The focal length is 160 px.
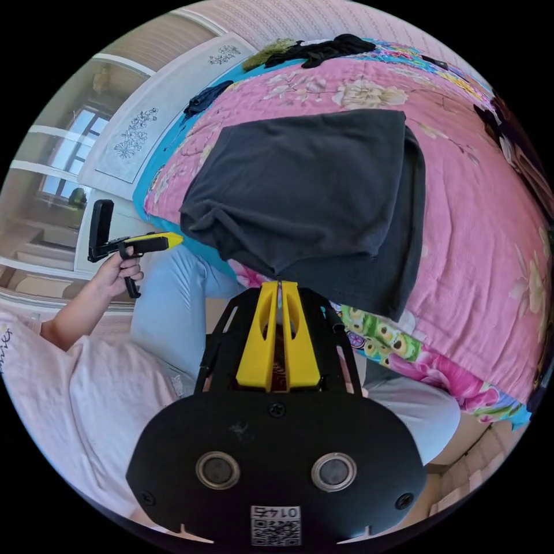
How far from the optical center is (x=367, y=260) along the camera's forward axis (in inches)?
6.32

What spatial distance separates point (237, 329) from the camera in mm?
79

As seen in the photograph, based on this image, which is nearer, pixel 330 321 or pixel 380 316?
pixel 330 321

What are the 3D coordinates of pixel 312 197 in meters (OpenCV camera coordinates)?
(0.047, -0.111, 0.193)

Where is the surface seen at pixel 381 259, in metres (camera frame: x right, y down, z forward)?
(0.113, -0.025, 0.152)

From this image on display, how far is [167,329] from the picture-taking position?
296 mm

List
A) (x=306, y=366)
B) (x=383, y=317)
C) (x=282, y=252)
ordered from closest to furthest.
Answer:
(x=306, y=366), (x=383, y=317), (x=282, y=252)

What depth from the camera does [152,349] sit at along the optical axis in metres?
0.255

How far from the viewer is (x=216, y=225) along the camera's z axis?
0.929ft

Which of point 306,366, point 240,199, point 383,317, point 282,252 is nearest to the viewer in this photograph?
point 306,366

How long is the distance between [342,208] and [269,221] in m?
0.102

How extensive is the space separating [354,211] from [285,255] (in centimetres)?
10.2

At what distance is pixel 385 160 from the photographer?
0.458ft

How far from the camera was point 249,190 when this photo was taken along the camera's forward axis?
0.807 ft

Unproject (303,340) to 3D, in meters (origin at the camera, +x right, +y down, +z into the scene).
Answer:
(0.013, 0.028, 0.074)

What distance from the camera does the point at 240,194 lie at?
0.255 metres

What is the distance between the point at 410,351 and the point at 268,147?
1.293 ft

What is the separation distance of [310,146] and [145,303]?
18.40 inches

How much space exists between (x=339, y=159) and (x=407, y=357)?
0.907ft

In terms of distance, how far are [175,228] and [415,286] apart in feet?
1.837

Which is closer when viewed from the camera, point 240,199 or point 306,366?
point 306,366

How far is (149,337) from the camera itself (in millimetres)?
268

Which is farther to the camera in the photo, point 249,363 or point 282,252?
point 282,252
